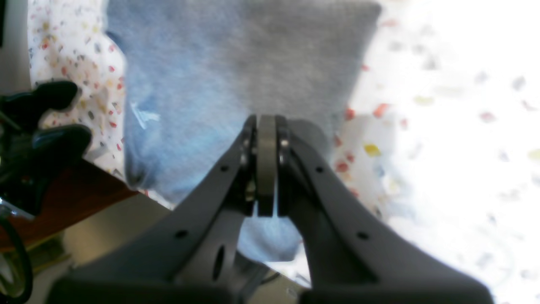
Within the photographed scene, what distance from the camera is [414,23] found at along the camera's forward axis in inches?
5.87

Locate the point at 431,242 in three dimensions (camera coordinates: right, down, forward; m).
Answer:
(0.127, 0.071, 0.182)

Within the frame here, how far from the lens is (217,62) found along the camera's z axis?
21.6 centimetres

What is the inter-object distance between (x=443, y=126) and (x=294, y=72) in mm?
114

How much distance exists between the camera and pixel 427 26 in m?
0.146

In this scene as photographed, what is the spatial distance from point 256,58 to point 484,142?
0.177 metres

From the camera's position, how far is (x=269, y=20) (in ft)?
0.614

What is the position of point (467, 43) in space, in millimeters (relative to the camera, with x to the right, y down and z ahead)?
(121, -67, 140)

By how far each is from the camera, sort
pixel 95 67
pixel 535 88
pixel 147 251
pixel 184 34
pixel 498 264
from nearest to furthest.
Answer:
pixel 147 251 < pixel 535 88 < pixel 498 264 < pixel 184 34 < pixel 95 67

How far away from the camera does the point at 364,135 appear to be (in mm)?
182

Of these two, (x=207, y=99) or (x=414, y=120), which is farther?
(x=207, y=99)

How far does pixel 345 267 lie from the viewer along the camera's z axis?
57 millimetres

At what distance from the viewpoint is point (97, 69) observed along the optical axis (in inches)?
12.71

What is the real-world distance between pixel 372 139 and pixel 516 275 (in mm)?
138

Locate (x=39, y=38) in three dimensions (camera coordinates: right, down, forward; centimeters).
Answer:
(-38.1, -18.7, 37.3)

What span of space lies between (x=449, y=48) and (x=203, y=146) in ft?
0.713

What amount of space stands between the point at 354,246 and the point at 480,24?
16.4cm

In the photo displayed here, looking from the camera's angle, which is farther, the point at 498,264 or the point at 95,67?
the point at 95,67

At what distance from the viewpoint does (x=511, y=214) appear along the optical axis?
0.502 ft

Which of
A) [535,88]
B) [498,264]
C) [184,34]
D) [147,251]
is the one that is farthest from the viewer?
[184,34]

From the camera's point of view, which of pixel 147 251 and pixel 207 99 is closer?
pixel 147 251

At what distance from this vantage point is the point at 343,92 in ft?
0.590

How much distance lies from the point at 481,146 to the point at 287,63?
14.7cm
